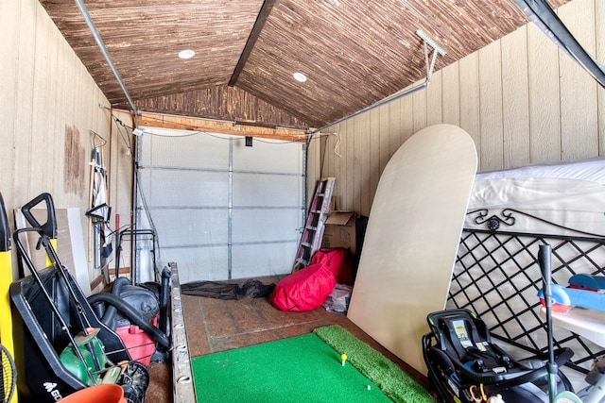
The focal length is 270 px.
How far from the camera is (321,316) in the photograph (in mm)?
3113

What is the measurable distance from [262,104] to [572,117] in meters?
4.00

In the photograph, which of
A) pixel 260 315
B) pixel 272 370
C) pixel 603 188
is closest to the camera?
pixel 603 188

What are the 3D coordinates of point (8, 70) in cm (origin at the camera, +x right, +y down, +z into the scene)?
(-163, -73, 150)

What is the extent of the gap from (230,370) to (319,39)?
315 cm

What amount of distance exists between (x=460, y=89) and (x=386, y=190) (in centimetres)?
119

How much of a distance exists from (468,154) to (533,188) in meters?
0.51

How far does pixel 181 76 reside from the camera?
142 inches

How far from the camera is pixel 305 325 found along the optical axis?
2.89m

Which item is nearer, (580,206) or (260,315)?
(580,206)

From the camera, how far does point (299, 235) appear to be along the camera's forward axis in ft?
16.8

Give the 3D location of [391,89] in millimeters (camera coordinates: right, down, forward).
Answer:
(1087, -1368, 3285)

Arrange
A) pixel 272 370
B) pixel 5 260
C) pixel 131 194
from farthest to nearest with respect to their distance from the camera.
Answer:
pixel 131 194
pixel 272 370
pixel 5 260

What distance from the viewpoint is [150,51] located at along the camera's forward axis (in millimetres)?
2812

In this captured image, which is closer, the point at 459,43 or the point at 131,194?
the point at 459,43

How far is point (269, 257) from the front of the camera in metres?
4.89

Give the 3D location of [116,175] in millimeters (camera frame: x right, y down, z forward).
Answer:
(-2694, -384, 3916)

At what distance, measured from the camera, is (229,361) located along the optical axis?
7.26ft

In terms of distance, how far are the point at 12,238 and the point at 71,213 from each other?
1027mm

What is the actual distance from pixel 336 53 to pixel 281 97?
1595 mm

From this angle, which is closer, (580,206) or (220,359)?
(580,206)

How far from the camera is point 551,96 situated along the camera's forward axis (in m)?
1.97

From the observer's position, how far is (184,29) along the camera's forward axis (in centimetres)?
261
